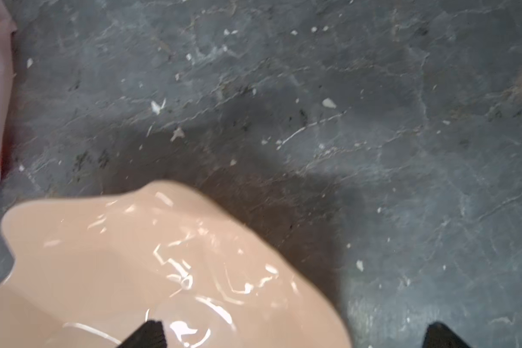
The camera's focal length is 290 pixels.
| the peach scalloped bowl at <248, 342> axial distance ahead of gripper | 6.8 cm |
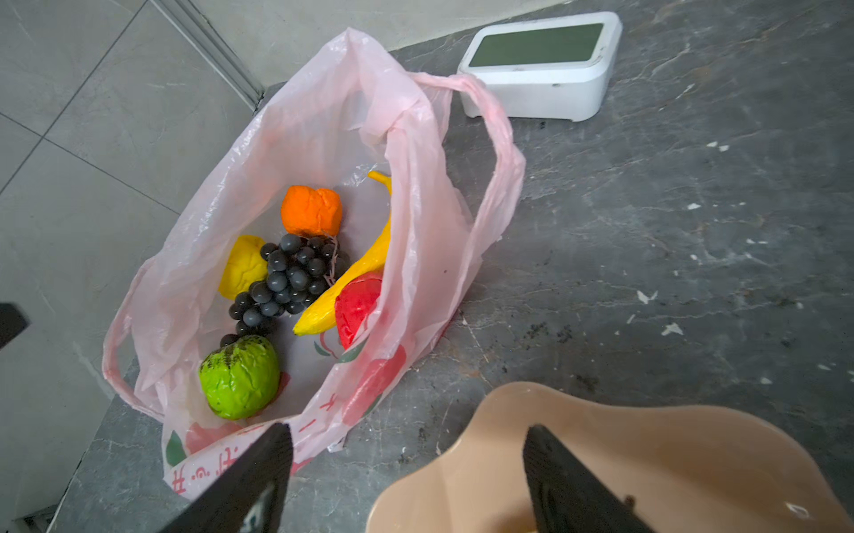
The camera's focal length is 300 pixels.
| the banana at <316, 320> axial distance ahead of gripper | 16.2 cm |
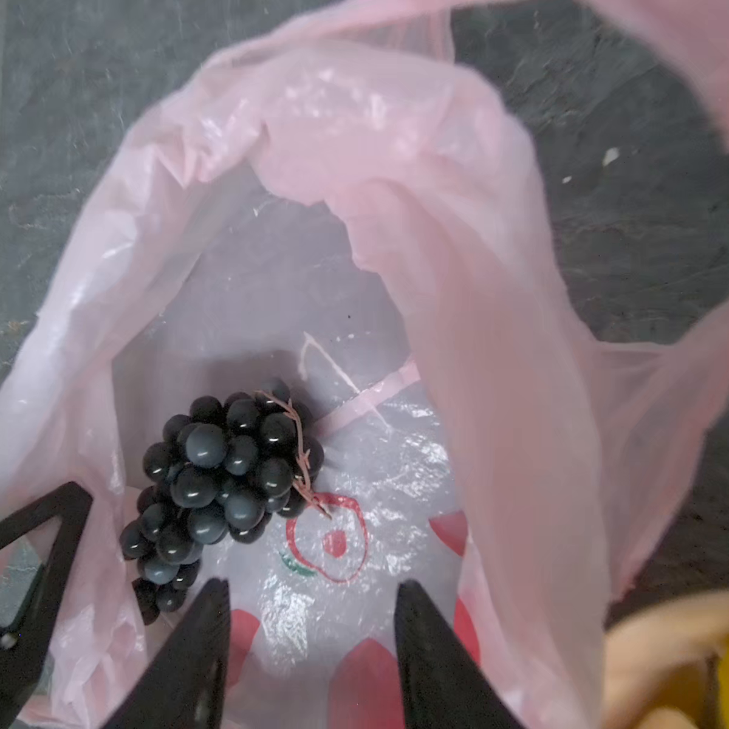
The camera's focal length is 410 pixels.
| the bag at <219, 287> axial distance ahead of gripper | 19.3 cm |
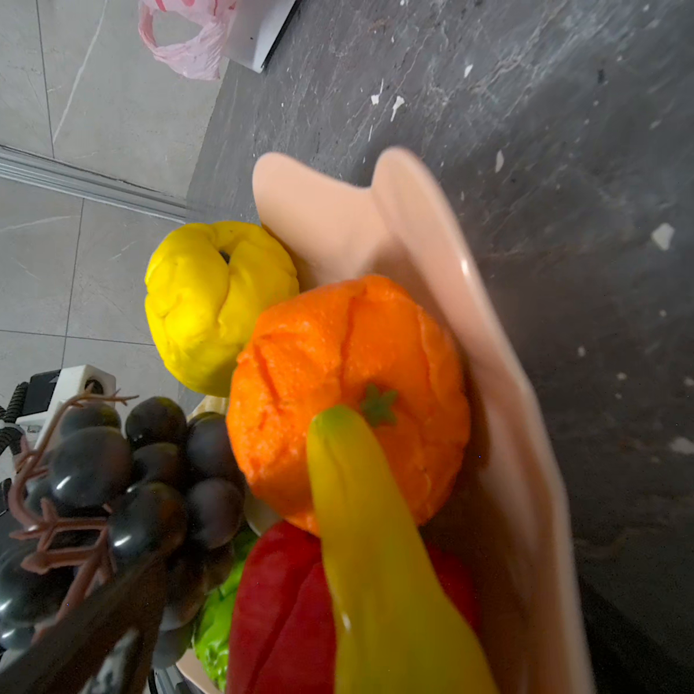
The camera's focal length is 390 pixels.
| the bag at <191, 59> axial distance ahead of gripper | 33.3 cm |
